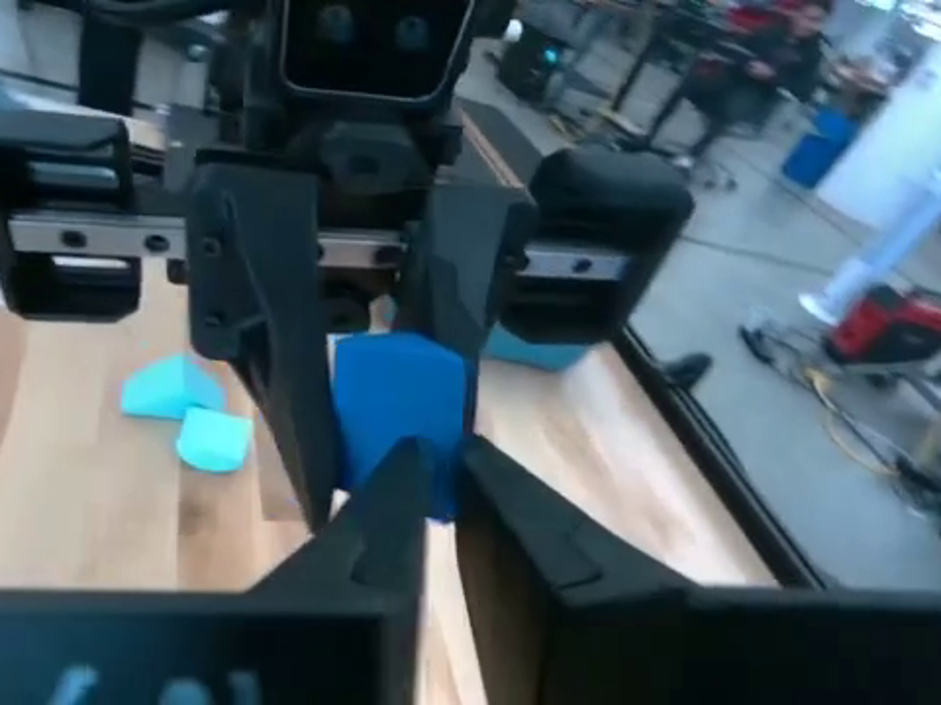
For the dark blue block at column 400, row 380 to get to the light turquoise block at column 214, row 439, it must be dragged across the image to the left.
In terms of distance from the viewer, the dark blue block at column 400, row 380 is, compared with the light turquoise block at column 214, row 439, closer.
